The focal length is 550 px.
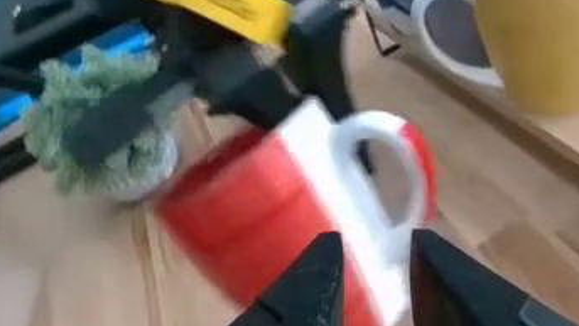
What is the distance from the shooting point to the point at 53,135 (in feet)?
1.587

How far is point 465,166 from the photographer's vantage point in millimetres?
415

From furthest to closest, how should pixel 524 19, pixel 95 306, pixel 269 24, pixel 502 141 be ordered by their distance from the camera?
pixel 95 306 > pixel 502 141 > pixel 524 19 > pixel 269 24

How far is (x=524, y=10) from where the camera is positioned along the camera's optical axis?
301mm

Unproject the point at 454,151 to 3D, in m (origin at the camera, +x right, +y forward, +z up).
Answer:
(0.133, 0.433, 0.010)

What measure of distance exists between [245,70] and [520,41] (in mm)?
186

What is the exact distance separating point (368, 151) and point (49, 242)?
44.7cm

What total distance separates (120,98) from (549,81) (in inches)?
10.14

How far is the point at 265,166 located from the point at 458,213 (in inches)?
8.61

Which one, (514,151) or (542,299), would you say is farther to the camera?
(514,151)

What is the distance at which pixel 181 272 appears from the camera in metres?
0.456

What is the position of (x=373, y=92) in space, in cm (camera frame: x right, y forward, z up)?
(8.5, 54.5, 7.1)

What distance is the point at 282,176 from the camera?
8.36 inches

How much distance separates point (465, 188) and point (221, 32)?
24.8 cm

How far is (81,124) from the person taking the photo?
206 mm

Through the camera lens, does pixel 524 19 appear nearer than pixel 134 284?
Yes

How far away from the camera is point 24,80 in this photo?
683mm

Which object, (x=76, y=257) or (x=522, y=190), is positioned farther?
(x=76, y=257)

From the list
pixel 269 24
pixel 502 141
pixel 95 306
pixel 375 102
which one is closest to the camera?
pixel 269 24

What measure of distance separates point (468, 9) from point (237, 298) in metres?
0.231

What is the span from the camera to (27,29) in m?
1.027

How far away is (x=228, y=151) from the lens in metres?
0.254

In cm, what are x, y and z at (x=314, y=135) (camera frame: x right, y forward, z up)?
(1.1, 22.5, 1.1)
